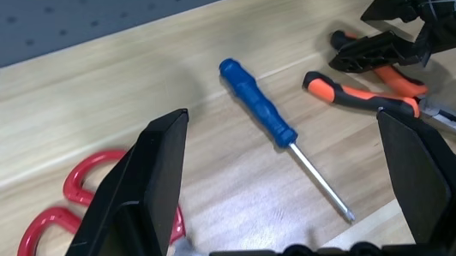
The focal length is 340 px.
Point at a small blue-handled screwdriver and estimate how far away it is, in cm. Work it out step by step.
Location: (241, 80)
Opposite edges: (224, 61), (351, 222)
Size in pixels = sqrt((351 - 224)^2 + (222 - 61)^2) = 205 px
Physical size ≈ 15.7 cm
Distance = focal length * physical size / size in pixels = 340 * 15.7 / 205 = 26.0 cm
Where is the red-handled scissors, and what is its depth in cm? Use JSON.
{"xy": [56, 215], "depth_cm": 21.0}
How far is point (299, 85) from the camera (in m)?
0.29
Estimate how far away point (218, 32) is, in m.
0.31
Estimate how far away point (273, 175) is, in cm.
24.6
